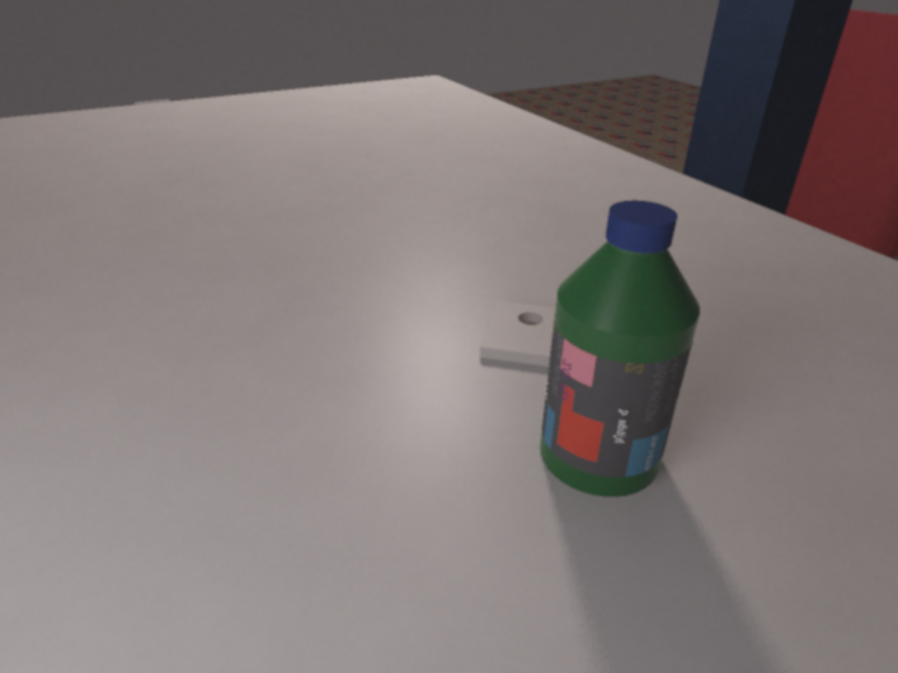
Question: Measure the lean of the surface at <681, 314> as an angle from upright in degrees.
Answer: 36°

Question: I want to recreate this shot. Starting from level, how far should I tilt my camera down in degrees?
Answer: 33°

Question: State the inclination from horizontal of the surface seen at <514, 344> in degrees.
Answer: 1°

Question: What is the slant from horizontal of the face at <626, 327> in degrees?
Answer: 55°

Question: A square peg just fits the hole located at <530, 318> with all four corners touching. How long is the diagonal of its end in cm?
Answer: 1.9 cm

